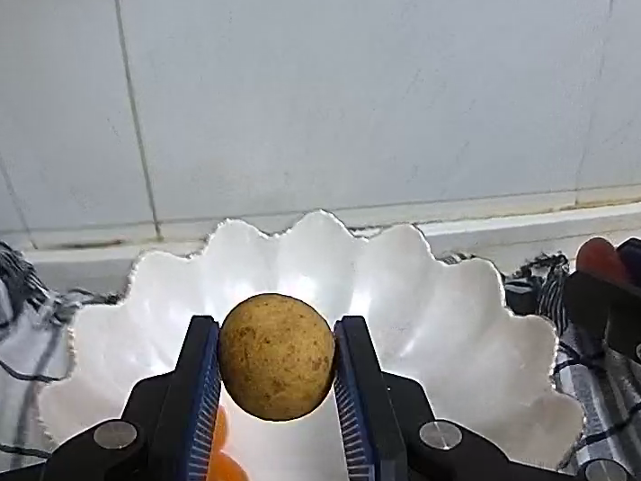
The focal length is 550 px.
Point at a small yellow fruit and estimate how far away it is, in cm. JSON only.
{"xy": [274, 343], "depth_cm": 10.7}
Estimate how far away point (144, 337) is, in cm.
33.1
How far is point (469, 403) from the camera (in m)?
0.305
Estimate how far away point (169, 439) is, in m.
0.076
